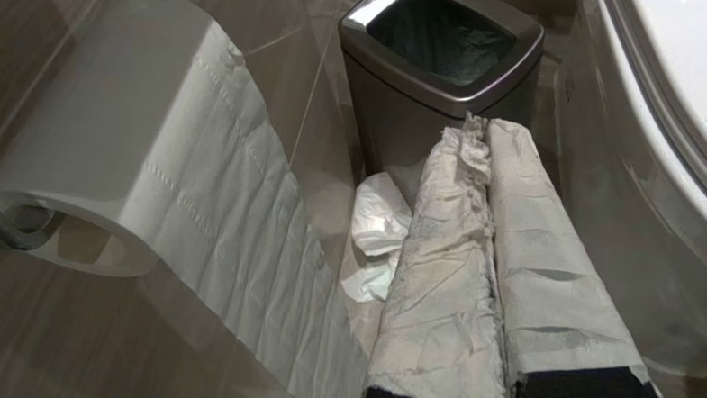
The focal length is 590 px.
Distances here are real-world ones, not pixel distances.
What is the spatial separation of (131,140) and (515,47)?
537mm

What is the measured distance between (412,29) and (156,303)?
0.524 metres

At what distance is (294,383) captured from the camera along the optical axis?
1.232ft

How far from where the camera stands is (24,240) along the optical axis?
190 mm

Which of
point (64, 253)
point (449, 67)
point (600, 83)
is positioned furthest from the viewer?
point (449, 67)

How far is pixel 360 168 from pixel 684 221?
59.8cm

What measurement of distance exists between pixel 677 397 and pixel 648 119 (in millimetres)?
424

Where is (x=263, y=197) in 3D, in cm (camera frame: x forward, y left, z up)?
(31.6, 4.6, 0.1)

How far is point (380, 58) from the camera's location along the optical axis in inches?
26.87

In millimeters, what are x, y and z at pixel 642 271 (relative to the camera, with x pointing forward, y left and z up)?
(507, -266, -67)

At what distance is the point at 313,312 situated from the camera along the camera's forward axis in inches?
15.77

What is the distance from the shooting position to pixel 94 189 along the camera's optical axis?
0.198 meters

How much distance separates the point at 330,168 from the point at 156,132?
57.7 cm

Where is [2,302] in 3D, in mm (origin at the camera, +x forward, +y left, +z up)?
(285, 159, -47)

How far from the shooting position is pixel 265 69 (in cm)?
55.6

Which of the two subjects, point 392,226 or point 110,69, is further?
point 392,226

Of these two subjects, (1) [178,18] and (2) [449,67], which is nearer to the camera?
(1) [178,18]

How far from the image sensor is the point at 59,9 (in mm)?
304

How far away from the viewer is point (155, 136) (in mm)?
228

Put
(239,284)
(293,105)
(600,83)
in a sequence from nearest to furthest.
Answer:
(239,284), (600,83), (293,105)

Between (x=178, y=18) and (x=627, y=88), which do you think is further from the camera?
(x=627, y=88)

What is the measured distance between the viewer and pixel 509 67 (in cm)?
63.6

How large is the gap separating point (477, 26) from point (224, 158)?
0.551 meters
